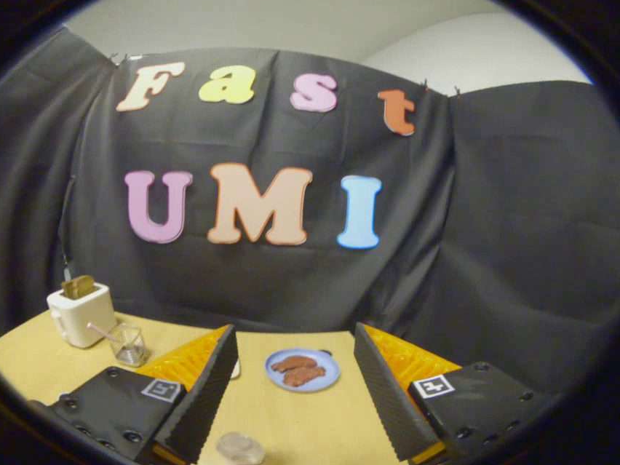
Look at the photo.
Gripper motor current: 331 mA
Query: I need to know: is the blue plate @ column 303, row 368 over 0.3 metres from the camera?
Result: yep
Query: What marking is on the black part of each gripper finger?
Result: A black-and-white square tag
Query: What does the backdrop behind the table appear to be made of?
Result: Black fabric
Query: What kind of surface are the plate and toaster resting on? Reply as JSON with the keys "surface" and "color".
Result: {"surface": "table", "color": "light wood"}
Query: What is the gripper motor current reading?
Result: 331 mA
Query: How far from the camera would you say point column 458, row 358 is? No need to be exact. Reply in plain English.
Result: 0.73 metres, roughly.
